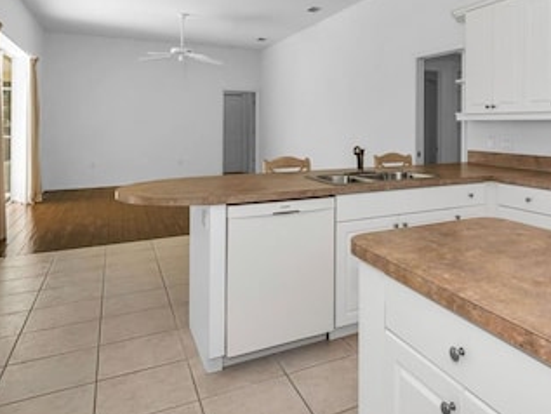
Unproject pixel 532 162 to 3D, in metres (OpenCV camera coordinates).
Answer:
(1.98, -0.33, 3.26)

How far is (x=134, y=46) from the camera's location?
30.8 feet

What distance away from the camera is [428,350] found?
3.55 ft

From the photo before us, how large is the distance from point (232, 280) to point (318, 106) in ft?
16.9

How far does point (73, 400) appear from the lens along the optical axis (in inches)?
98.6

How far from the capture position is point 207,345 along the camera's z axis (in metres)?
2.58

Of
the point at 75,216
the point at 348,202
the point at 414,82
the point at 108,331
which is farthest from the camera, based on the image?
the point at 75,216

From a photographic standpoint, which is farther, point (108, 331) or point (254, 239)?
point (108, 331)

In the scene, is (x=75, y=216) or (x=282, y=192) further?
(x=75, y=216)

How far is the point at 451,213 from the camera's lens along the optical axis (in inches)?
111

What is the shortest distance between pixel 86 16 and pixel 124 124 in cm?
239

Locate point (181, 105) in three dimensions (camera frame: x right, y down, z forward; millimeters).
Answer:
(-1772, -2081, 9798)

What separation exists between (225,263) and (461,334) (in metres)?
1.63

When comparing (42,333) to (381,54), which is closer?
(42,333)

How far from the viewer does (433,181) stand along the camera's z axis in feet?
8.89

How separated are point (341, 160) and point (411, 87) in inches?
78.2

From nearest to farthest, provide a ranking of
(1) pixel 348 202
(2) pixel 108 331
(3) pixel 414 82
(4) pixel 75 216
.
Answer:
1. (1) pixel 348 202
2. (2) pixel 108 331
3. (3) pixel 414 82
4. (4) pixel 75 216

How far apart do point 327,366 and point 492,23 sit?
2.56m

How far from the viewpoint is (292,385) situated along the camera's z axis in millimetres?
2427

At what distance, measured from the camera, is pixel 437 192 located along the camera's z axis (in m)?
2.76

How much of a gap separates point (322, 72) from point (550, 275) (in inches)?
255

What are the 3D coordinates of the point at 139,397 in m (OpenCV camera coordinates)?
(-0.57, 0.84, 2.48)

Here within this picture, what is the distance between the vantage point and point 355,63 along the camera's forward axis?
599 cm
